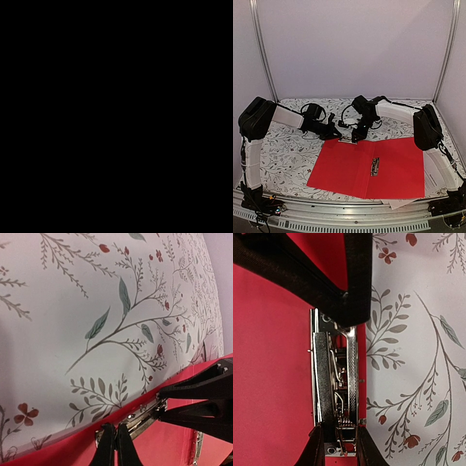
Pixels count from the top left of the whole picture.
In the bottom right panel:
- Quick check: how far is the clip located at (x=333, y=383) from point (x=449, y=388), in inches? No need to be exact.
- My estimate is 3 inches.
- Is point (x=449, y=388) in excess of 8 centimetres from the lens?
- Yes.
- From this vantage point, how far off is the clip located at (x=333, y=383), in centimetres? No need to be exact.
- 9 centimetres from the camera.
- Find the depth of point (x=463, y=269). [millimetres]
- Approximately 97 millimetres.
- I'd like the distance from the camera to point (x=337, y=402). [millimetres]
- Roughly 93 millimetres.
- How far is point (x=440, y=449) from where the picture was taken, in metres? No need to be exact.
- About 0.10 metres.
